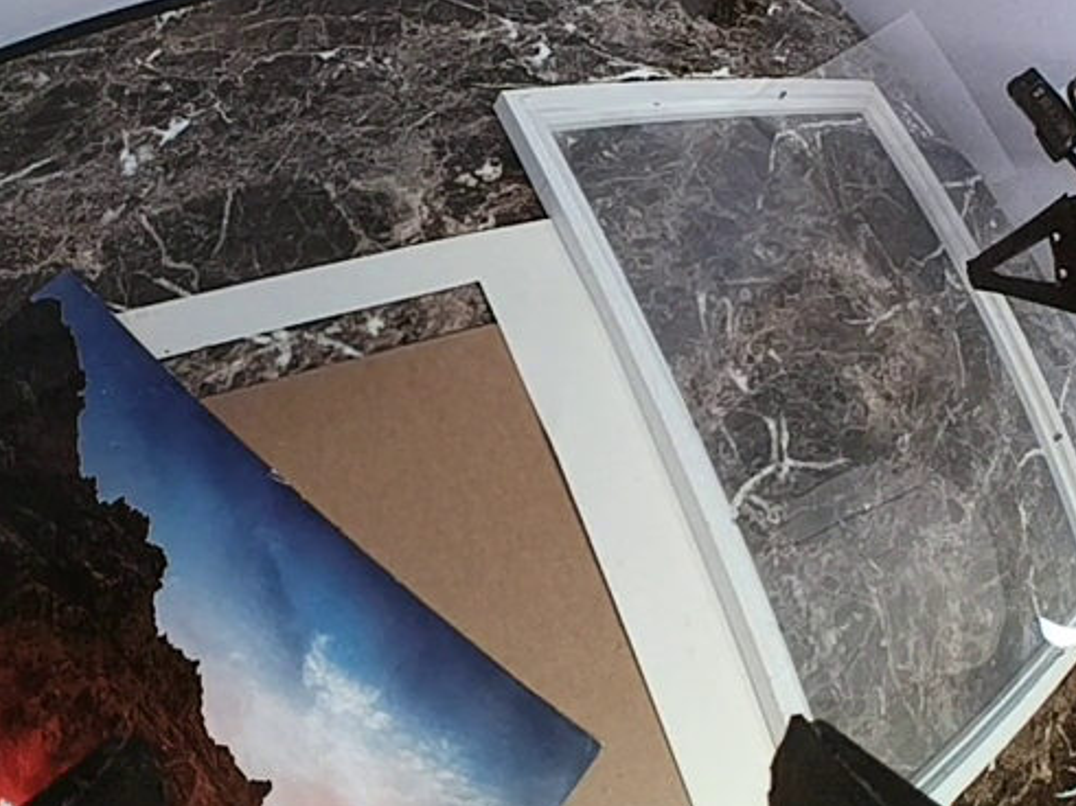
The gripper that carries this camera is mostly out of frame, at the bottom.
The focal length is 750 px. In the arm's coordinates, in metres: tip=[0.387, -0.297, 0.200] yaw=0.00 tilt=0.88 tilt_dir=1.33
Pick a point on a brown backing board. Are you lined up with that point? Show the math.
Brown backing board: pixel (415, 445)
Where the gripper would land if it went straight down: (330, 733)
Gap right in the picture ~ 0.031 m
Gap up in the picture ~ 0.114 m
Picture right, in the arm's axes = (cos(yaw), sin(yaw)) = (cos(0.00), sin(0.00)) = (1.000, 0.000)
Picture up, in the arm's axes = (-sin(yaw), cos(yaw)) = (0.000, 1.000)
Move = gap right * picture right + gap up * picture up = 0.031 * (1.000, 0.000) + 0.114 * (0.000, 1.000) = (0.031, 0.114) m
Target = tip + move = (0.387, -0.297) + (0.031, 0.114) = (0.418, -0.183) m
Distance to move = sqrt(0.031**2 + 0.114**2) = 0.118 m
Lined up (within 0.02 m)? 0.118 >= 0.02, so no
